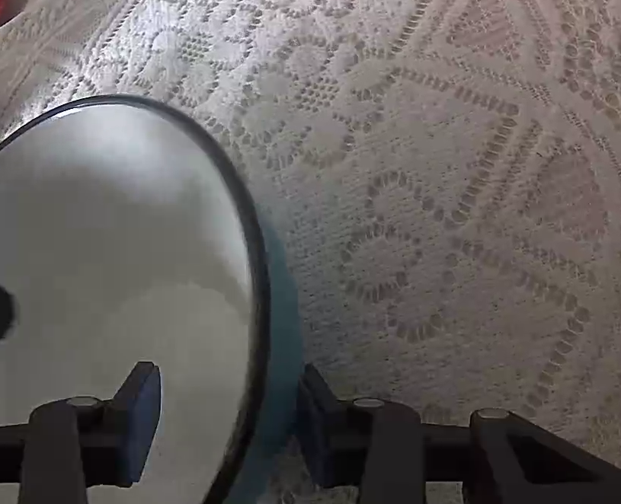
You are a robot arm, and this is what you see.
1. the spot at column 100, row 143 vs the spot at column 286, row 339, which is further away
the spot at column 100, row 143
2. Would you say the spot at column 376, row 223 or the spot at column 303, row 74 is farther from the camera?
the spot at column 303, row 74
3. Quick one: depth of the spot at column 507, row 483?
69 millimetres
